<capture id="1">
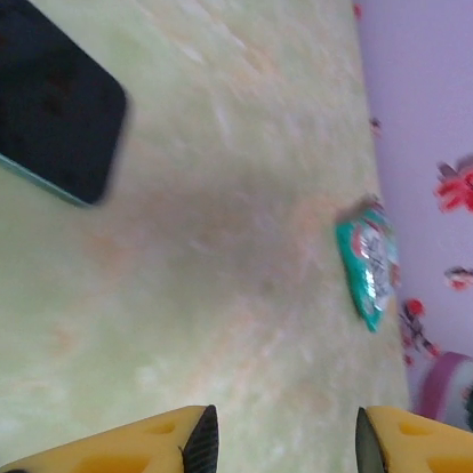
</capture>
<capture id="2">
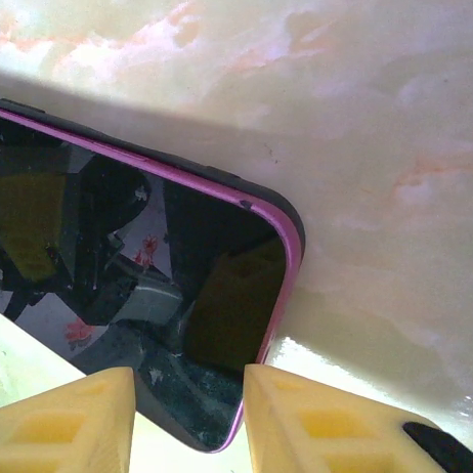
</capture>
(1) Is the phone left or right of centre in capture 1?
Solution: Left.
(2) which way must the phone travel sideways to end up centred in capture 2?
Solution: Right.
